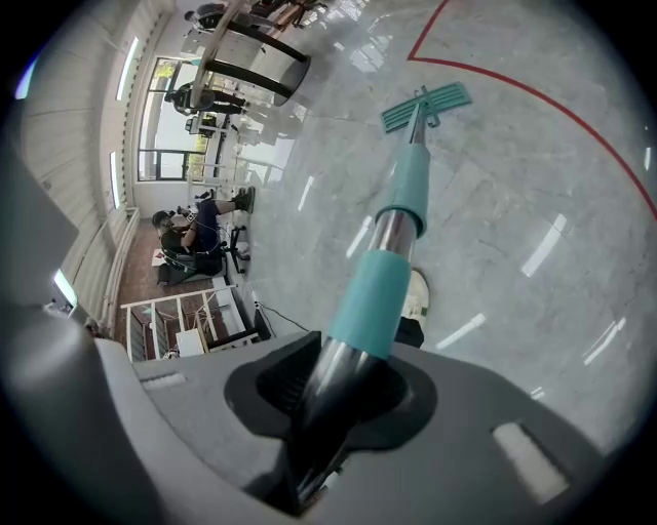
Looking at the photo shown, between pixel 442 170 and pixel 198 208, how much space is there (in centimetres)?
180.5

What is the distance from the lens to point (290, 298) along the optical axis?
1.120 m

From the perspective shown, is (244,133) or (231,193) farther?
(231,193)

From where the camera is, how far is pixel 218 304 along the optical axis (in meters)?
2.432

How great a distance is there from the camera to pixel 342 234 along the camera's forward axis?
699mm

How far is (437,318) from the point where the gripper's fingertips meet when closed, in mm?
527

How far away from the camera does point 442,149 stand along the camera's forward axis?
1.189 ft

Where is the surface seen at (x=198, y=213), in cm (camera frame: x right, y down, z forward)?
(-127.9, -44.7, 115.2)

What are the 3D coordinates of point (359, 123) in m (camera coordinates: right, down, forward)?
(0.113, -0.602, 0.539)

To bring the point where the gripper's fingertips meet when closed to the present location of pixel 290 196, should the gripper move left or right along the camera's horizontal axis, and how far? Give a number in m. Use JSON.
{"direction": "left", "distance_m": 0.285}

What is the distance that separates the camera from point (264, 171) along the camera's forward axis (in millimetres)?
1216

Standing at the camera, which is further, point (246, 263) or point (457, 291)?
point (246, 263)

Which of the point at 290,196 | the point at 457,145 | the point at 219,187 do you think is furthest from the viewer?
the point at 219,187

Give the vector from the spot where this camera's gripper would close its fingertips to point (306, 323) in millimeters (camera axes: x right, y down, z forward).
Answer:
(-183, 381, 908)

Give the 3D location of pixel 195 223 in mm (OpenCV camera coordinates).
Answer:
(-1314, -361, 1156)

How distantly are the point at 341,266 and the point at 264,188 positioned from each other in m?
1.073

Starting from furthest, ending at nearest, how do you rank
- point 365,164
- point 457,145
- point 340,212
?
1. point 340,212
2. point 365,164
3. point 457,145

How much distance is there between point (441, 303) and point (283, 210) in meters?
1.048

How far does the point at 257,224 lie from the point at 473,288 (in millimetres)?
1643

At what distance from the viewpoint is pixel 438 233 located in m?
0.432

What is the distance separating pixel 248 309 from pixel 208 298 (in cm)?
84.2

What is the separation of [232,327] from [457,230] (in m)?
3.085

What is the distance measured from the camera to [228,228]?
7.826 ft

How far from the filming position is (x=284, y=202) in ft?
3.319

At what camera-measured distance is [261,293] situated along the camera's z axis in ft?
5.090

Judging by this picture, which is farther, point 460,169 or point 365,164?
point 365,164

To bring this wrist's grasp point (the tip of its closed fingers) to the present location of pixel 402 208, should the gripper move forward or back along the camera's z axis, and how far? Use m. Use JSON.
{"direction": "back", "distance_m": 0.021}
